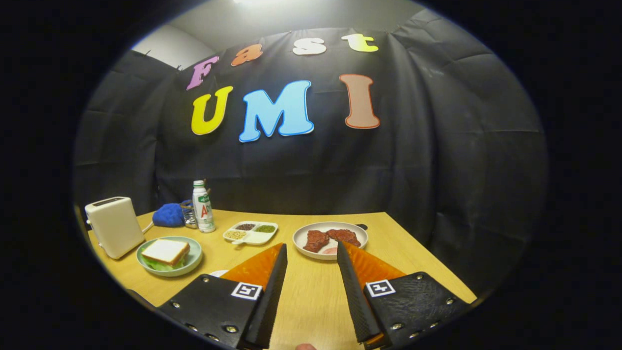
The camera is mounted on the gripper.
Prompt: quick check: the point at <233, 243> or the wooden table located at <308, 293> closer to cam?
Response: the wooden table located at <308, 293>

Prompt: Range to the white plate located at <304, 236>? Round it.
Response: 0.45 meters

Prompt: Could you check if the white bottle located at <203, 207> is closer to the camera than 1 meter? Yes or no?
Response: yes

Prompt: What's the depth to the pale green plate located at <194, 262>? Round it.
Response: 0.23 meters

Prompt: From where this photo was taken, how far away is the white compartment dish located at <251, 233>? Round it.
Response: 0.46 meters

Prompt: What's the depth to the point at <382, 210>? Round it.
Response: 0.64 meters

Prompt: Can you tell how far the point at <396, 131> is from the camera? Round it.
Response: 0.61 meters

